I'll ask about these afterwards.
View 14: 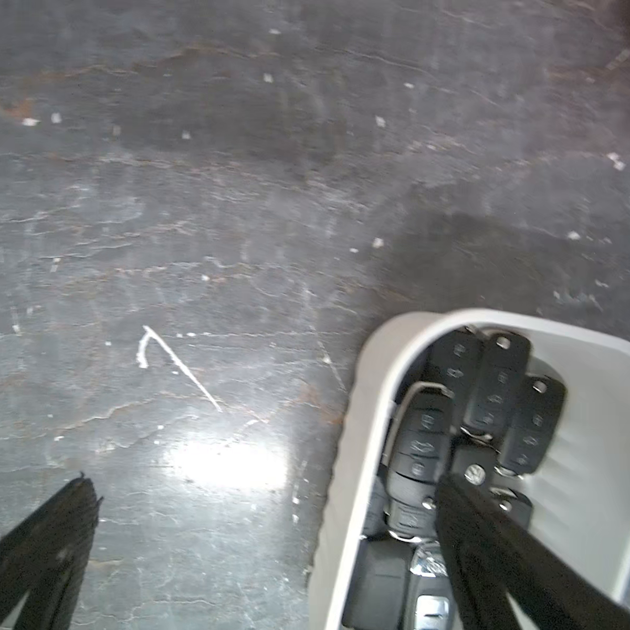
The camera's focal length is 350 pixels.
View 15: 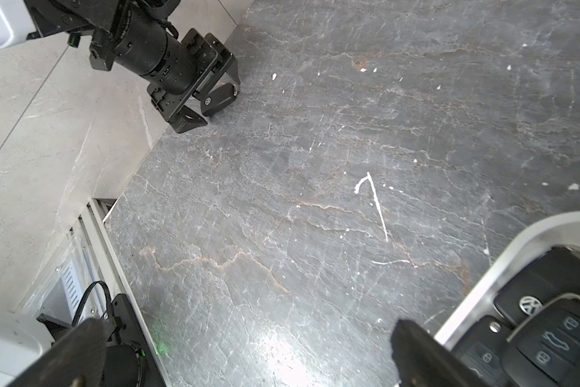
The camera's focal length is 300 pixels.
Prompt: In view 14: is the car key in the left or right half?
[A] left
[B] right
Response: B

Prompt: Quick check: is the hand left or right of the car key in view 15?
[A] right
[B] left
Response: B

